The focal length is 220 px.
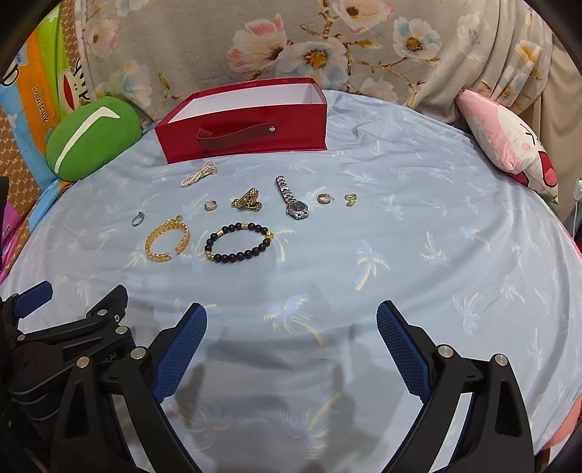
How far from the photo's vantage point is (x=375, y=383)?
13.5cm

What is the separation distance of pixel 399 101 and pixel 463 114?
0.23m

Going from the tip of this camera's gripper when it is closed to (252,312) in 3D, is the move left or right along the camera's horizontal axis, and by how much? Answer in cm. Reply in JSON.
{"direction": "left", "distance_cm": 3.4}

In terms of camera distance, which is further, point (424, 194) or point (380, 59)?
point (380, 59)

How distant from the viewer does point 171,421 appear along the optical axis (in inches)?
4.41

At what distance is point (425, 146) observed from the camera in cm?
44.2

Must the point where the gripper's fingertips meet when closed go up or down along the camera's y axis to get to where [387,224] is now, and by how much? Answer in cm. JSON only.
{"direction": "up", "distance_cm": 6.1}

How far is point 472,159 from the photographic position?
42.2 centimetres

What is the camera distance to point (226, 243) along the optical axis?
238 millimetres

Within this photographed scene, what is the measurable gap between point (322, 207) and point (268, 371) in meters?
0.20

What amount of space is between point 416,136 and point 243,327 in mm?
589

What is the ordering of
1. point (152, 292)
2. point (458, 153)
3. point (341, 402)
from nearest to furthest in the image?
1. point (341, 402)
2. point (152, 292)
3. point (458, 153)

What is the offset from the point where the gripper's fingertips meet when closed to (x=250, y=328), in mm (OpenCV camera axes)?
(-35, 31, 42)

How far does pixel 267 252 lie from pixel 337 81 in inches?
24.89

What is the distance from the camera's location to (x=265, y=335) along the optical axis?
16.7 centimetres

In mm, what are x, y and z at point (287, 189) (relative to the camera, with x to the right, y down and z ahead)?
(-6, -74, 294)

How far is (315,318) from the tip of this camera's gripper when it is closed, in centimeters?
5.6

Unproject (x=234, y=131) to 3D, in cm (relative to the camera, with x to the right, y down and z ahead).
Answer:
(-10.2, -20.0, 35.6)

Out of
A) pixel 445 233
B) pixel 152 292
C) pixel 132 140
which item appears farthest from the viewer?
pixel 132 140

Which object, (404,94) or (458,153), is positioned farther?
(404,94)

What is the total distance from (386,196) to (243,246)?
204 mm

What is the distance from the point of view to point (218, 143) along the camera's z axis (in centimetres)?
34.2

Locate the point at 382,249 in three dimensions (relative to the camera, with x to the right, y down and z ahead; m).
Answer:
(0.095, 0.005, 0.227)

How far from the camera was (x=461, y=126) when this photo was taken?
0.55 m

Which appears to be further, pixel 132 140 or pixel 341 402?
pixel 132 140

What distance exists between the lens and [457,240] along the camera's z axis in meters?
0.23

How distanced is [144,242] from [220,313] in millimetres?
154
